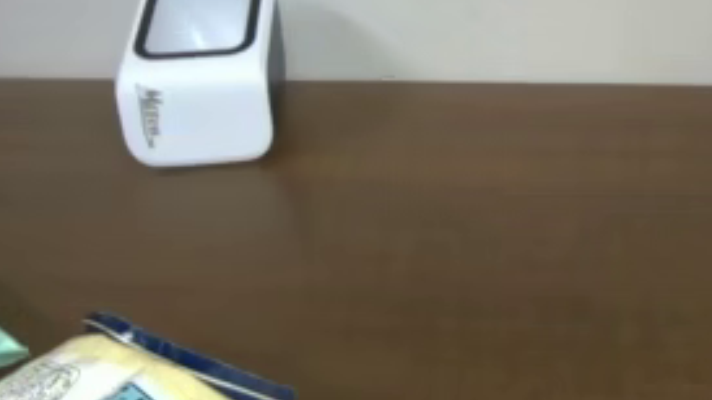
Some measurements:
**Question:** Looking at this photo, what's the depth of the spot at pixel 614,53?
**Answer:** Approximately 586 mm

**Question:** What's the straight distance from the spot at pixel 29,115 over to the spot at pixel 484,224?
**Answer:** Approximately 364 mm

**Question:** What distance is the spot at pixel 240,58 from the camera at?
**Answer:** Approximately 529 mm

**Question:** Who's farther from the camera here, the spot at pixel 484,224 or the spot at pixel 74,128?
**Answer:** The spot at pixel 74,128

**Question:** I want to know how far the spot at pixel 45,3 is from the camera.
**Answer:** Approximately 684 mm

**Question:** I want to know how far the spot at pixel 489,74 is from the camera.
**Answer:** Approximately 620 mm

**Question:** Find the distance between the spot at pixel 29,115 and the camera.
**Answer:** Approximately 653 mm

